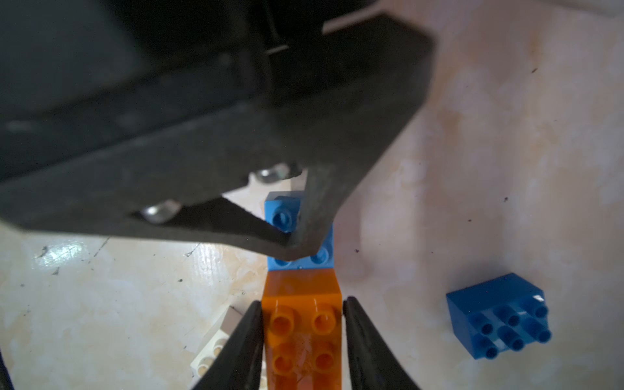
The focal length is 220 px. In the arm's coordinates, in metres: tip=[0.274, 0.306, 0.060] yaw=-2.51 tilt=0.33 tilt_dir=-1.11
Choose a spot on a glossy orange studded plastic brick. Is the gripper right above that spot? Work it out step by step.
Glossy orange studded plastic brick: at (304, 341)
Going straight down, the gripper lands at: (306, 313)
Error right in the picture ≈ -0.001 m
Error up in the picture ≈ -0.007 m
Picture right, in the arm's axes = (cos(yaw), sin(yaw)) = (cos(-2.51), sin(-2.51)) = (-0.807, -0.590)
Picture up, in the arm's axes = (-sin(yaw), cos(yaw)) = (0.590, -0.807)
Move = error right × picture right + error up × picture up = -0.001 × (-0.807, -0.590) + (-0.007) × (0.590, -0.807) = (-0.003, 0.006) m
Goal = tip + move = (0.274, 0.306) + (-0.003, 0.006) = (0.271, 0.312) m
Length of the move = √((-0.003)² + 0.006²) = 0.007 m
Lined up (within 0.02 m)? 0.007 < 0.02, so yes
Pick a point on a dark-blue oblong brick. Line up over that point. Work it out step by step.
Dark-blue oblong brick: at (499, 312)
Going straight down, the gripper lands at: (306, 313)
Error right in the picture ≈ 0.121 m
Error up in the picture ≈ -0.026 m
Picture right, in the arm's axes = (cos(yaw), sin(yaw)) = (cos(-2.51), sin(-2.51)) = (-0.807, -0.590)
Picture up, in the arm's axes = (-sin(yaw), cos(yaw)) = (0.590, -0.807)
Move = error right × picture right + error up × picture up = 0.121 × (-0.807, -0.590) + (-0.026) × (0.590, -0.807) = (-0.113, -0.050) m
Goal = tip + move = (0.274, 0.306) + (-0.113, -0.050) = (0.161, 0.256) m
Length of the move = √((-0.113)² + (-0.050)²) = 0.124 m
Lined up before the move (within 0.02 m)? 0.124 ≥ 0.02, so no
